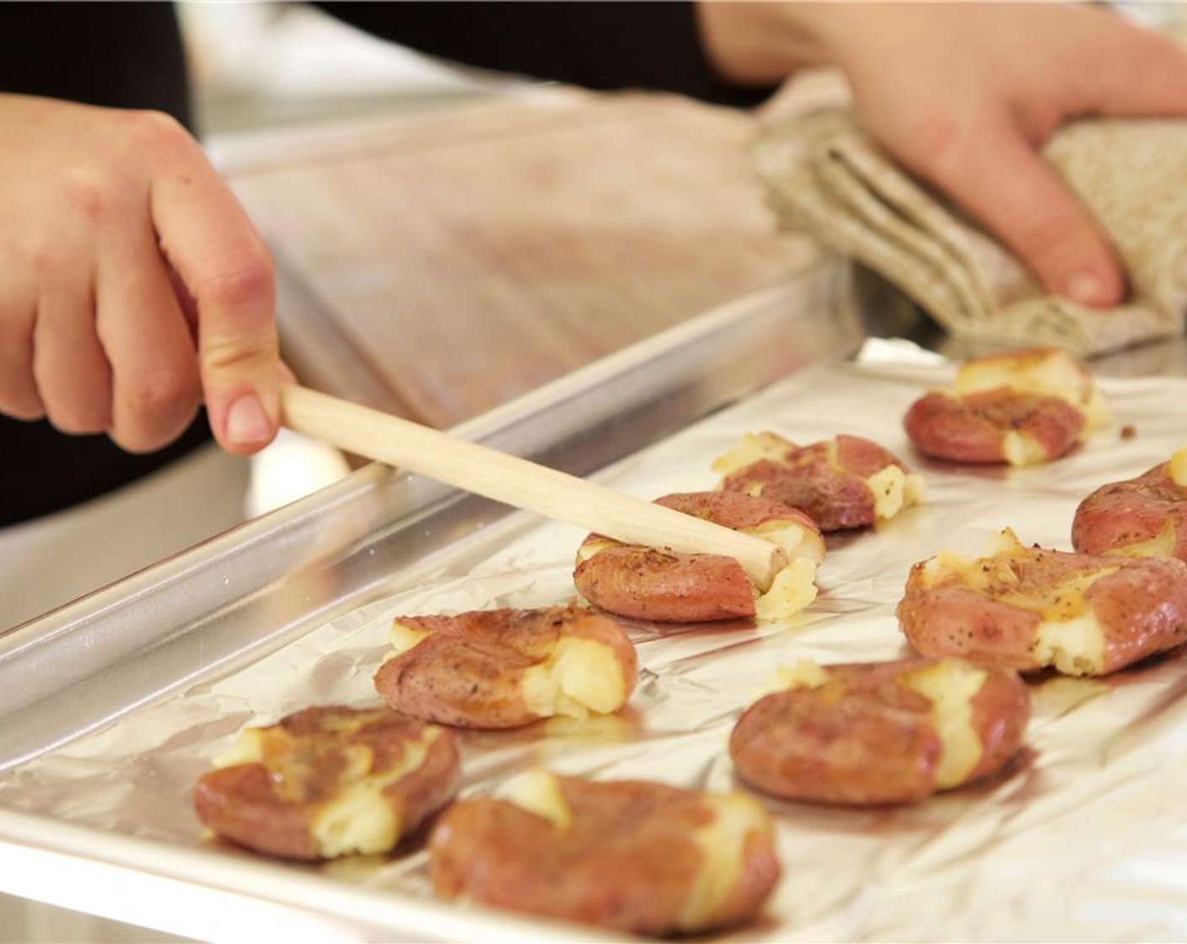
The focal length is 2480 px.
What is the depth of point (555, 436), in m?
0.689
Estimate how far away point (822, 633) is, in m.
0.571
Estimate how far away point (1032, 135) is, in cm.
82.0
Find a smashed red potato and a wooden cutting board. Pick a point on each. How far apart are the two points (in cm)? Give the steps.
Smashed red potato: at (609, 853), depth ≈ 45.9 cm
Wooden cutting board: at (502, 241), depth ≈ 96.3 cm
Offset across the image ≈ 16.4 cm
Depth offset = 96.3 − 45.9 = 50.4 cm
Straight-line distance = √(offset across the image² + depth offset²) = √(16.4² + 50.4²) = 53.0 cm
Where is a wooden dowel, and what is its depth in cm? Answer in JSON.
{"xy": [520, 481], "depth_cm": 60.6}
